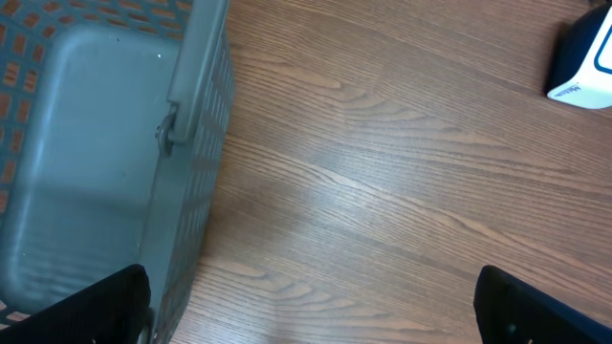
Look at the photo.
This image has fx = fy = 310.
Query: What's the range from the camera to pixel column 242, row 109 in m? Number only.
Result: 0.429
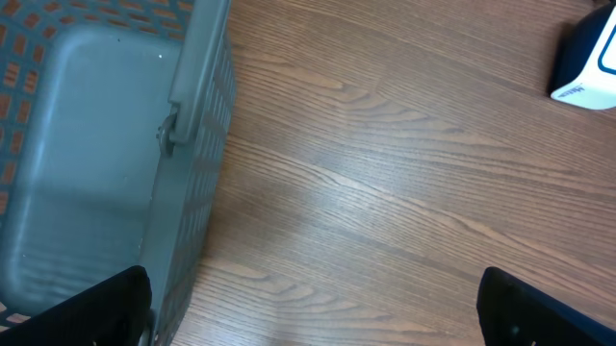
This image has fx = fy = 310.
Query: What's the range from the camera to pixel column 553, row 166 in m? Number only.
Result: 0.456
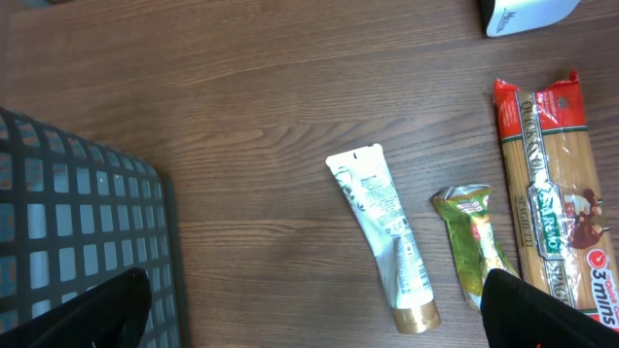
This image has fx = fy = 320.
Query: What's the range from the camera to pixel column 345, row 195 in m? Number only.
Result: 0.401
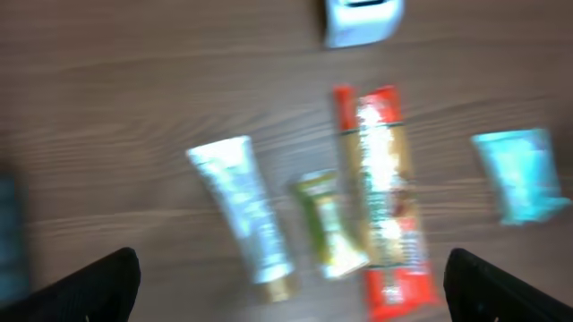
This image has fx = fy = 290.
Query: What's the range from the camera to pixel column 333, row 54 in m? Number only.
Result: 0.429
